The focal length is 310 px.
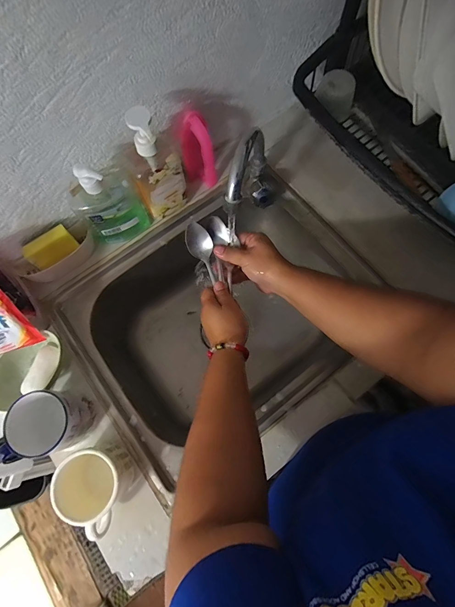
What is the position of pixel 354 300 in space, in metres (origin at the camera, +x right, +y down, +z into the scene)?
(0.161, -0.004, 0.397)

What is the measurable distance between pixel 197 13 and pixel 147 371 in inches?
23.99

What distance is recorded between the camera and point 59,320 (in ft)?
1.778

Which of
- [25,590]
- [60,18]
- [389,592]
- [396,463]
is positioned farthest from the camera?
[25,590]

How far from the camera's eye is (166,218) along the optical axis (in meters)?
0.585

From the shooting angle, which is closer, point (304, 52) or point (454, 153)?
point (454, 153)

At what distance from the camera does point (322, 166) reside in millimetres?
596

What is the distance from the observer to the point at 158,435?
506 mm

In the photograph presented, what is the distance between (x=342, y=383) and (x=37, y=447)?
0.466 m

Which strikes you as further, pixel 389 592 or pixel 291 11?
pixel 291 11

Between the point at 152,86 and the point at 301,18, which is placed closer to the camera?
the point at 152,86

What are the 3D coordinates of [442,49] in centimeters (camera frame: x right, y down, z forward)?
(26.3, -31.0, 38.2)

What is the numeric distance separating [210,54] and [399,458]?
1.842 feet

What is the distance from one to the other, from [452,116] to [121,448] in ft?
2.182

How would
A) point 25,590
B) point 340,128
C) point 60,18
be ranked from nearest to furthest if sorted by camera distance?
point 60,18 < point 340,128 < point 25,590

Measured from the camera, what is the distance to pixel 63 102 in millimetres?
386

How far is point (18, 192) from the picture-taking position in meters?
0.437

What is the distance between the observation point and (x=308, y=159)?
2.005 ft

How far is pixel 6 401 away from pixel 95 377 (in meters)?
0.123

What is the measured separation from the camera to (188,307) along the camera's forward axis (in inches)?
29.13

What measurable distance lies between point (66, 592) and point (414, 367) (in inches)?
59.07

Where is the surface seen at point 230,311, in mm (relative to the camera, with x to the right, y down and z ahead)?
(4, 12, 456)

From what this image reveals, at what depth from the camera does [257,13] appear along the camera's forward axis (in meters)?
0.462
